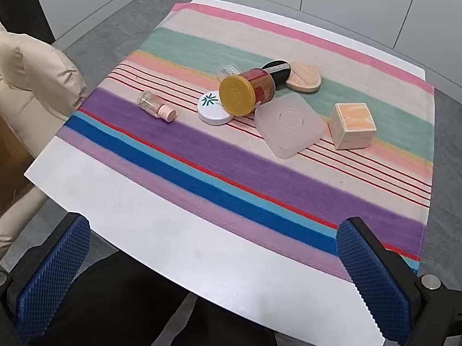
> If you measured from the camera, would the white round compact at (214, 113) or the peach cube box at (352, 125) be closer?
The peach cube box
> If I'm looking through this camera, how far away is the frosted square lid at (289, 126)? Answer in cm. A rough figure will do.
39 cm
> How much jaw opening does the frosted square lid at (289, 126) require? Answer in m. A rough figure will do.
0.08 m
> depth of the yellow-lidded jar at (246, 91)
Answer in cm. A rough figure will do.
38 cm
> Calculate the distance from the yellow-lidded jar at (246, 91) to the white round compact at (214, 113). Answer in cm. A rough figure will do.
6 cm
